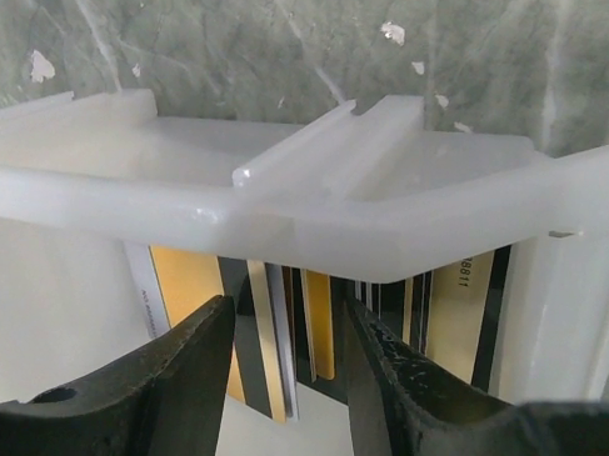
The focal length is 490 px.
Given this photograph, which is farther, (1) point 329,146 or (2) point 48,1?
(2) point 48,1

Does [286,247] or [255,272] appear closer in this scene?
[286,247]

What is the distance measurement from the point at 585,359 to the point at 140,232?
0.317 feet

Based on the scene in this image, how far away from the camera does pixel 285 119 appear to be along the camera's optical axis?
15.2 centimetres

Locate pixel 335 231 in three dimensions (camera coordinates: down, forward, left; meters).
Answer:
(0.001, 0.067, -0.004)

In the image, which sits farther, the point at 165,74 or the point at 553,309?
the point at 165,74

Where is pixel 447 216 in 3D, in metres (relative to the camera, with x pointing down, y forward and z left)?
(-0.002, 0.068, -0.020)

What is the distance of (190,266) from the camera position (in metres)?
0.160

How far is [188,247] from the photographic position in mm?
80

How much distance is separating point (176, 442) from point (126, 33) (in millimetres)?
132

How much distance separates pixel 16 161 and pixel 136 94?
0.180 feet

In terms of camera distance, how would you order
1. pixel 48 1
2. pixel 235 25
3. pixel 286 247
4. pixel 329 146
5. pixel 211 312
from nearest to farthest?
pixel 286 247 < pixel 329 146 < pixel 211 312 < pixel 235 25 < pixel 48 1

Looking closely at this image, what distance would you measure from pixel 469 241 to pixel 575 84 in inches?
2.74

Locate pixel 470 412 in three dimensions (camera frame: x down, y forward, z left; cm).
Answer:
(2.6, 6.6, -2.3)

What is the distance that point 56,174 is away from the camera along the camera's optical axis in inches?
3.55

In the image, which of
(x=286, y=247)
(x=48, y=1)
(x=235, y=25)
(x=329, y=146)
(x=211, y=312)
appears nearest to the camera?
(x=286, y=247)

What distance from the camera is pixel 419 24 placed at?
0.125m

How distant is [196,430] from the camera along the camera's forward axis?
0.342 feet

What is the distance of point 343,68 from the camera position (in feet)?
0.452

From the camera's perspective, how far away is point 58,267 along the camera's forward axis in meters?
0.169

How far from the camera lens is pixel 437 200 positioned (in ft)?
0.226

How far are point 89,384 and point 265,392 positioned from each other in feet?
0.306
